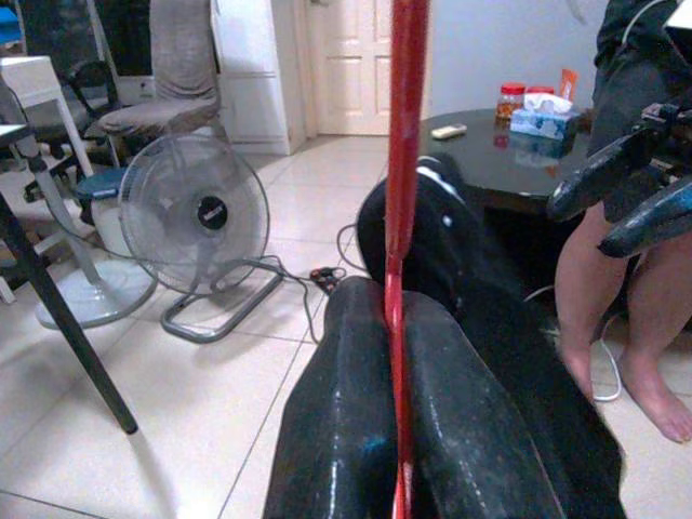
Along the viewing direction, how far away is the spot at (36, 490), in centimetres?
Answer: 89.6 centimetres
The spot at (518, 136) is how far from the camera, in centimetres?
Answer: 134.3 centimetres
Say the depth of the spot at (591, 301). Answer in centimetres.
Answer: 95.0 centimetres
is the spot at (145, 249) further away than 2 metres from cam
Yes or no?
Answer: no
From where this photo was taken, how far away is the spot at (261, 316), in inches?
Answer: 50.4 inches
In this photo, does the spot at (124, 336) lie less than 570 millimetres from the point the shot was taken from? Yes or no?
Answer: no
